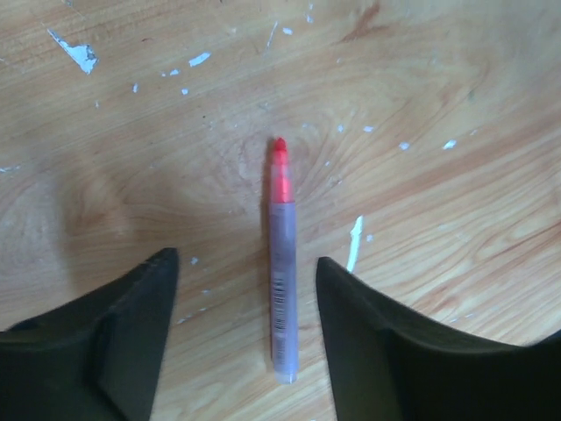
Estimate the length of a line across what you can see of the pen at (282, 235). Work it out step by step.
Real size ≈ 11.0 cm
Edges: (281, 138), (285, 383)
Size in pixels = √((285 − 281)² + (383 − 138)²) = 245 px
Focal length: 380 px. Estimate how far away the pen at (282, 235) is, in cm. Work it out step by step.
Distance from the camera = focal length × real size ÷ size in pixels = 380 × 11.0 ÷ 245 = 17.1 cm
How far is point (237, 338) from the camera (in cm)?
16.6
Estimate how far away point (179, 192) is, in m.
0.15
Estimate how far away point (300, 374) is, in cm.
17.8
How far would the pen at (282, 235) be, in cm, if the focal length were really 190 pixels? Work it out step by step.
Distance from the camera = focal length × real size ÷ size in pixels = 190 × 11.0 ÷ 245 = 8.5 cm
